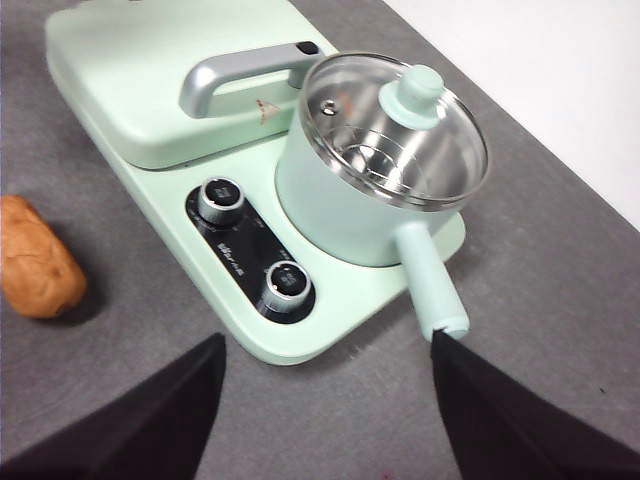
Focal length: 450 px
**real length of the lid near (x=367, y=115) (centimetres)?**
15.7

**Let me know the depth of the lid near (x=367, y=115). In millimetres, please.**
388

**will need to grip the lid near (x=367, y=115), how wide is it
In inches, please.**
3.9

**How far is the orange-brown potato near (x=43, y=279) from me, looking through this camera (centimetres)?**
29.9

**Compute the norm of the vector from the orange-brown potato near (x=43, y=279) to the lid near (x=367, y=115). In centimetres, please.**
27.3

